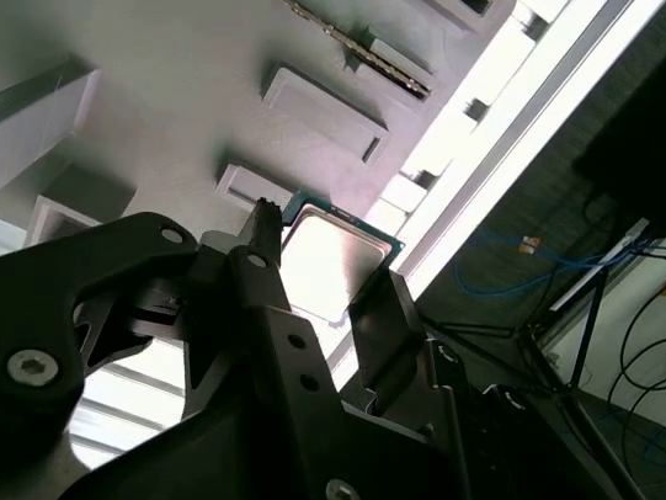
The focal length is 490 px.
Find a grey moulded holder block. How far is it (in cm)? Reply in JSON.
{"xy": [292, 92], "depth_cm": 20.9}
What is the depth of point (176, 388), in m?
0.332
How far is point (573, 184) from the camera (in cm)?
116.1
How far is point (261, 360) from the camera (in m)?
0.085
